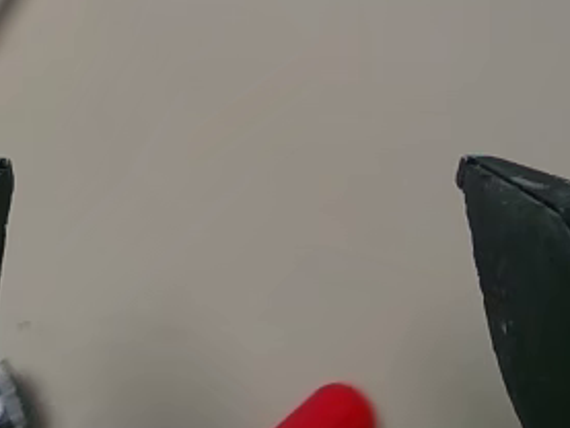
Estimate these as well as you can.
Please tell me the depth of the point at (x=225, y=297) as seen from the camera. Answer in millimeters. 201
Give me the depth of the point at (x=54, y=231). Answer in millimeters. 200
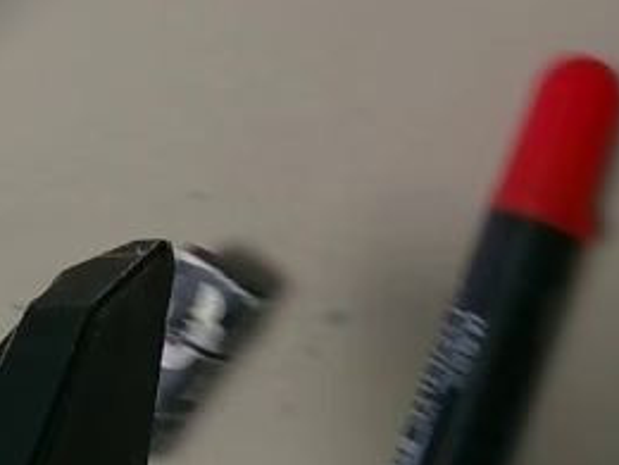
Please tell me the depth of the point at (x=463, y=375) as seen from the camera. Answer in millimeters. 160
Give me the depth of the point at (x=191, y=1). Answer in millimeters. 197
